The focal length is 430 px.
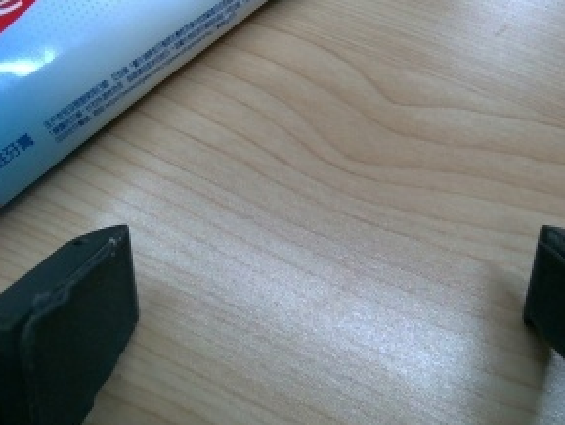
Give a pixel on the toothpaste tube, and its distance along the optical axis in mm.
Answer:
(26, 73), 99 mm

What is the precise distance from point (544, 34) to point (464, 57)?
0.102 feet

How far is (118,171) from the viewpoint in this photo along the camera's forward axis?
0.120m

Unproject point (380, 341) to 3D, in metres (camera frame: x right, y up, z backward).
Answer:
(0.022, -0.030, -0.096)

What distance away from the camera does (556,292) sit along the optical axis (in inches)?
3.00

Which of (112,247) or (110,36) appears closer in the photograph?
(112,247)

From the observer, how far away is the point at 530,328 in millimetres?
97

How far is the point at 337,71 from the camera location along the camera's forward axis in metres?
0.135

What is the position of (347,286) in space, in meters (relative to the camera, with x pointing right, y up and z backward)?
(0.016, -0.018, -0.103)

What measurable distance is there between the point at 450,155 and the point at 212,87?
0.244 feet

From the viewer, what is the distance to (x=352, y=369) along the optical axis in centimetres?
9.4

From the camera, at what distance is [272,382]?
0.093 m

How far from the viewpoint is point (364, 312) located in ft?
0.327

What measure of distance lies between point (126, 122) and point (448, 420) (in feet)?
0.377

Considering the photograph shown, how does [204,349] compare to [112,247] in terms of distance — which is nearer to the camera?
[112,247]

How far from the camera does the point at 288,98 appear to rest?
0.428ft

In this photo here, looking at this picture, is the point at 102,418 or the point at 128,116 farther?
the point at 128,116

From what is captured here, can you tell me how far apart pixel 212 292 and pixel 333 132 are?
0.188 ft
